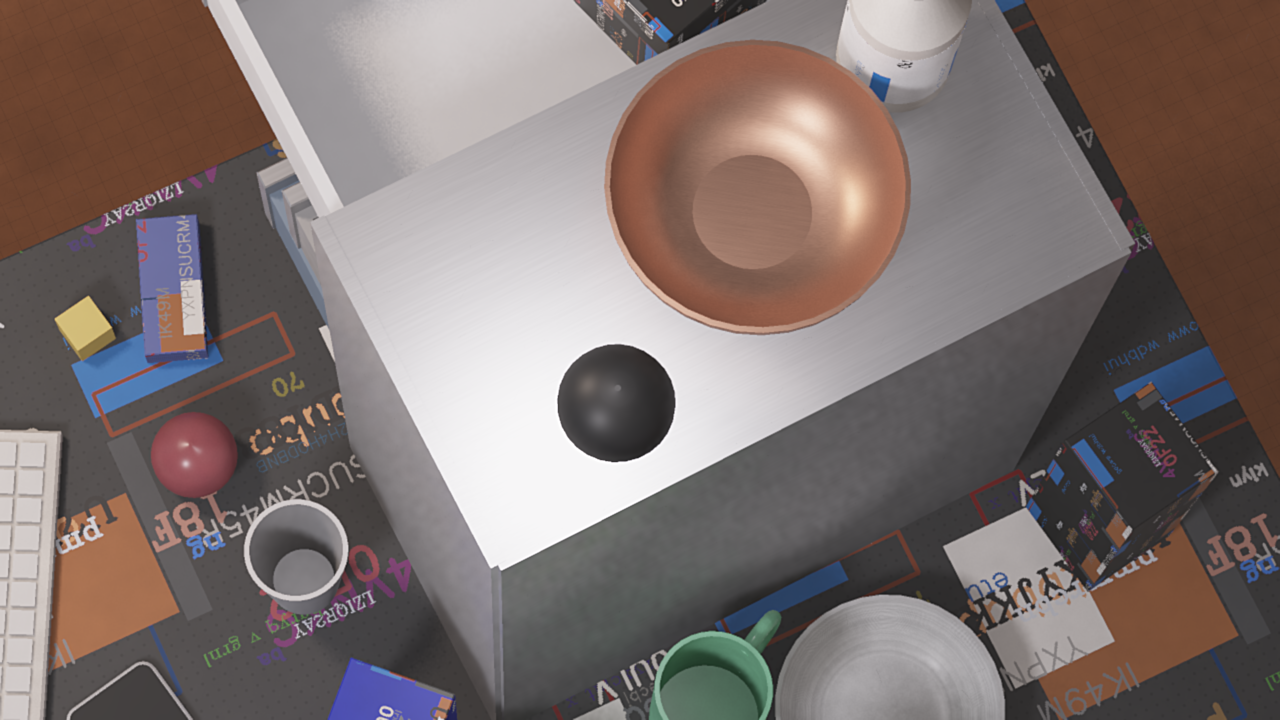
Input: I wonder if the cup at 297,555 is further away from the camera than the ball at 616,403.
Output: yes
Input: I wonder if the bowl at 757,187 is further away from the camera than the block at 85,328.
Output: no
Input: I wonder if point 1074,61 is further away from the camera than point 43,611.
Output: yes
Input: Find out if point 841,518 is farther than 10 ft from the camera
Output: no
